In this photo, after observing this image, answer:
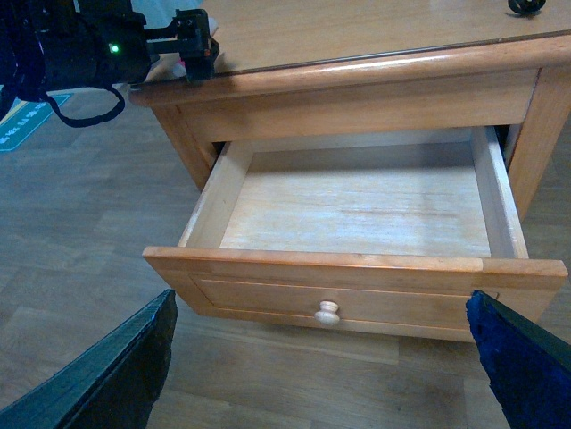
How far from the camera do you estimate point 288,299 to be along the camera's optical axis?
362mm

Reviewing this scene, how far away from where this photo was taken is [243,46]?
409 mm

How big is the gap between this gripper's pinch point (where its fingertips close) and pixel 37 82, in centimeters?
28.8

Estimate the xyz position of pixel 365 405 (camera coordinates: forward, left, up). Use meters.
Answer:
(0.583, -0.131, -0.308)

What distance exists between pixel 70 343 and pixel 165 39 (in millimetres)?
767

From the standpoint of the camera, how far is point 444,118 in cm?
36.7

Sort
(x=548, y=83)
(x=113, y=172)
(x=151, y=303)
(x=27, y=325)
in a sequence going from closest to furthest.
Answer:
1. (x=151, y=303)
2. (x=548, y=83)
3. (x=27, y=325)
4. (x=113, y=172)

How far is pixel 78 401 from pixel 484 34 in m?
0.379

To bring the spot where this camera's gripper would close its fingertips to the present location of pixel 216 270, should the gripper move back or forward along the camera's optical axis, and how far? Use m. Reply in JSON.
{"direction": "forward", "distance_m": 0.245}

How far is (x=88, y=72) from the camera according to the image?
292 millimetres

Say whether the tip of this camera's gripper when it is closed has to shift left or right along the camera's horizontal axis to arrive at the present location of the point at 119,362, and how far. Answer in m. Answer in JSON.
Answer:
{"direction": "left", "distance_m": 0.041}

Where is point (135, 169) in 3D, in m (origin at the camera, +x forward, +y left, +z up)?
(1.189, 0.507, 0.166)

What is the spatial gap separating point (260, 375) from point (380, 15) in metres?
0.600

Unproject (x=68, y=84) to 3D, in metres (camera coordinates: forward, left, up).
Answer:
(0.286, 0.177, 0.109)

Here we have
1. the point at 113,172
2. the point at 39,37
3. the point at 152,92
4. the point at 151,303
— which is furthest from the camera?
the point at 113,172

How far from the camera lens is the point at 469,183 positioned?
1.454 ft

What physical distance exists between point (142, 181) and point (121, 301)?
43.0cm

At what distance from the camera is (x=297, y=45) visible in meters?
0.380

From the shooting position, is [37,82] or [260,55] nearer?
[37,82]

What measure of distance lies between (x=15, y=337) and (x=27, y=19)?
885 millimetres

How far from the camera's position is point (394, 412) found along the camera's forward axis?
0.566m

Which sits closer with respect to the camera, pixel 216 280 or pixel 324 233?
pixel 216 280

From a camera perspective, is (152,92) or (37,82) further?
(152,92)

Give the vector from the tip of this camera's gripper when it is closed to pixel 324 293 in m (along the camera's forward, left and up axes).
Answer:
(0.235, -0.028, -0.048)

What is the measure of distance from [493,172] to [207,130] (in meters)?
0.332

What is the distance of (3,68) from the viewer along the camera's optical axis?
0.256 m

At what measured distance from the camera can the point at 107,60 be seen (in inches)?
11.73
